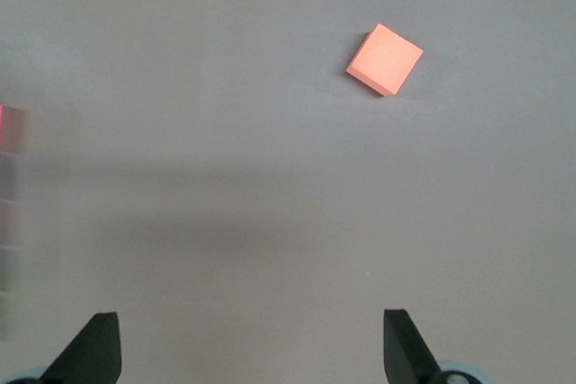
| Euclidean distance to the orange cube from fingertips | 41.6 cm |
